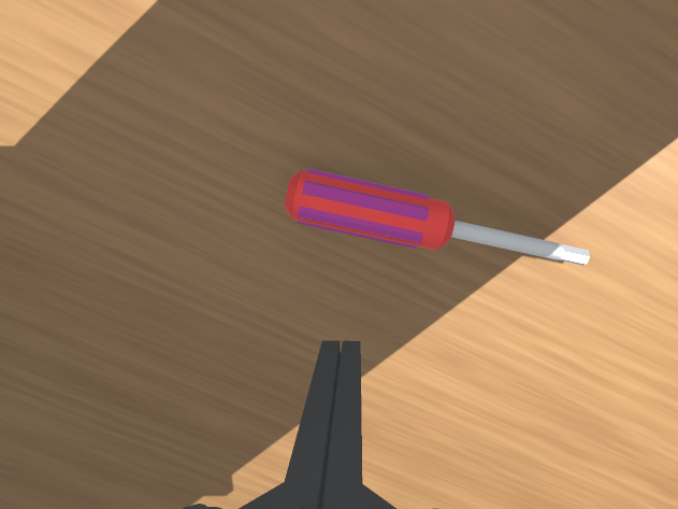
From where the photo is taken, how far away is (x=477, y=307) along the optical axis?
19.3cm

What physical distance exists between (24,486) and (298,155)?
0.203 metres

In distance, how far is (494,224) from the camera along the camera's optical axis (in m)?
0.179

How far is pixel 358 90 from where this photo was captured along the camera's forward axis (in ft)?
0.539

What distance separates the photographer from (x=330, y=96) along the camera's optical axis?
0.542 ft

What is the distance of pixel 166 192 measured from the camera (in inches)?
7.13

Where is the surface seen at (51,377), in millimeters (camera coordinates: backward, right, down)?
(-215, -118, 50)

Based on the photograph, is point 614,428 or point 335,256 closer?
point 335,256

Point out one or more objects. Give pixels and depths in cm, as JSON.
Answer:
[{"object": "screwdriver", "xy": [400, 216], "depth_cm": 16.2}]

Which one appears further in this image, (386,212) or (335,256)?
(335,256)

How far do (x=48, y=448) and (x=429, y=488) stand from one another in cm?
17.0

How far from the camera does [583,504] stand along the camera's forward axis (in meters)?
0.230

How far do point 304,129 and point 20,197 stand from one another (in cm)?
10.4

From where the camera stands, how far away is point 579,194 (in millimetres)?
173

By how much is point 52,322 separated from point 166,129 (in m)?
0.093

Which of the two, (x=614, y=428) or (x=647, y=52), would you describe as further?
(x=614, y=428)

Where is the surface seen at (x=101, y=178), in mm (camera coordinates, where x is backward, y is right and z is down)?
(-180, -82, -27)

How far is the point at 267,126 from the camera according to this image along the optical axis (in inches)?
6.70
